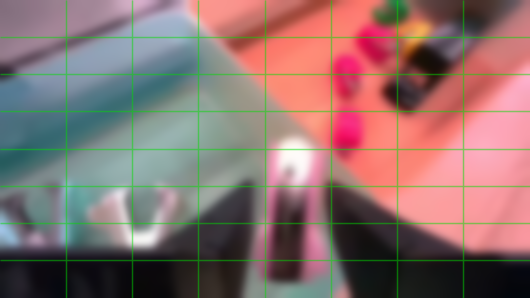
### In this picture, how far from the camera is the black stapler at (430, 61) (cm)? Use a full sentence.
From the look of it, the black stapler at (430, 61) is 20.8 cm from the camera.

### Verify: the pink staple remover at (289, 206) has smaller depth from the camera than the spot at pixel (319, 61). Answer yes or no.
Yes

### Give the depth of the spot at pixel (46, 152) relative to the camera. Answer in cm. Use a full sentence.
The range from the camera to the spot at pixel (46, 152) is 18.9 cm.

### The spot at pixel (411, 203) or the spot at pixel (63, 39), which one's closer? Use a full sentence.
From the camera's viewpoint, the closer of the spot at pixel (63, 39) and the spot at pixel (411, 203) is the spot at pixel (411, 203).

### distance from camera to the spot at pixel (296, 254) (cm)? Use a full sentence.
The camera's distance to the spot at pixel (296, 254) comes out to 9.5 cm.

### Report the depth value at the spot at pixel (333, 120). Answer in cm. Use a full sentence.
In this image, the depth of the spot at pixel (333, 120) is roughly 22.8 cm.

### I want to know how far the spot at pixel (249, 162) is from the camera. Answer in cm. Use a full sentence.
Measured from the camera, the spot at pixel (249, 162) is 20.7 cm away.

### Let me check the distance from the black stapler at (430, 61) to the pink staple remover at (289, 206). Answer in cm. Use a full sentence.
A straight line from the black stapler at (430, 61) to the pink staple remover at (289, 206) would be 18.7 cm long.

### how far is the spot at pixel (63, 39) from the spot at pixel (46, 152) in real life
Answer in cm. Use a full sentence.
A straight line from the spot at pixel (46, 152) to the spot at pixel (63, 39) would be 13.4 cm long.

